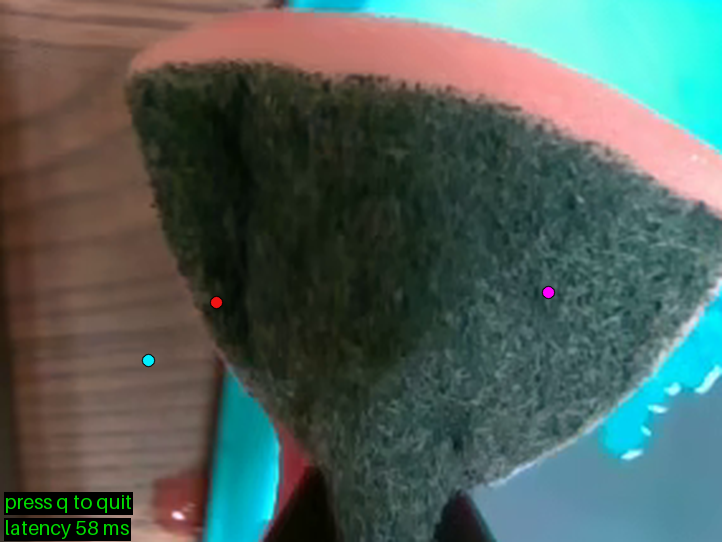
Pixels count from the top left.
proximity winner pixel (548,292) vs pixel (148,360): pixel (548,292)
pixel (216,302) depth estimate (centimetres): 8
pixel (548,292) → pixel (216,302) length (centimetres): 3
